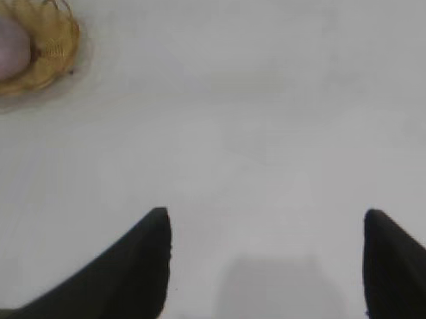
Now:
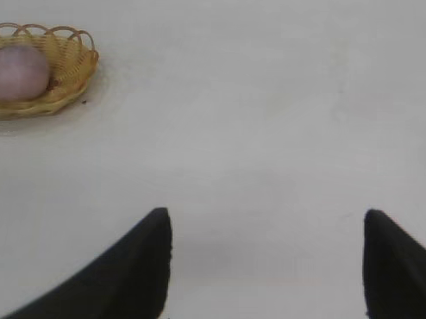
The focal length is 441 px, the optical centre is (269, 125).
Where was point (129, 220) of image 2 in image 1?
[130, 204]
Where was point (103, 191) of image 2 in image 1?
[103, 175]
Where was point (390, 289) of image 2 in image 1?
on the gripper
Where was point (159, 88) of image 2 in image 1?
[144, 55]
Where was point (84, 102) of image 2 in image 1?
[70, 72]
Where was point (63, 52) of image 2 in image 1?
[39, 17]
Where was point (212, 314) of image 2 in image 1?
[208, 290]
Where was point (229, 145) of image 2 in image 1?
[218, 124]
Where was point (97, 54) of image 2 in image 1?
[76, 25]
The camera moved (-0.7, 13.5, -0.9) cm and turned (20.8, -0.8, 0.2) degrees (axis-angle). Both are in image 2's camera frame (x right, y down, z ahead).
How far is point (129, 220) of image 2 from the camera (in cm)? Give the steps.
In image 1: (130, 204)
Lens distortion: small
Without the rotation = (130, 204) rotated by (-20.8, 0.8, -0.2) degrees = (117, 389)
Disparity in y = 389 - 220 = 169 px
Pixels from centre = 389 - 125 = 264 px
Depth = (focal length * move down - pixels from centre * move ahead) / disparity = (441 * 13.5 - 264 * (-0.9)) / 169 = (5953.5 - (-237.6)) / 169 = 6191.1 / 169 = 36.6 cm
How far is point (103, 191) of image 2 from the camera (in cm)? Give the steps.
In image 1: (103, 175)
Lens distortion: small
Without the rotation = (103, 175) rotated by (-20.8, 0.8, -0.2) degrees = (92, 352)
Disparity in y = 352 - 191 = 161 px
Pixels from centre = 352 - 125 = 227 px
Depth = (focal length * move down - pixels from centre * move ahead) / disparity = (441 * 13.5 - 227 * (-0.9)) / 161 = (5953.5 - (-204.3)) / 161 = 6157.8 / 161 = 38.2 cm
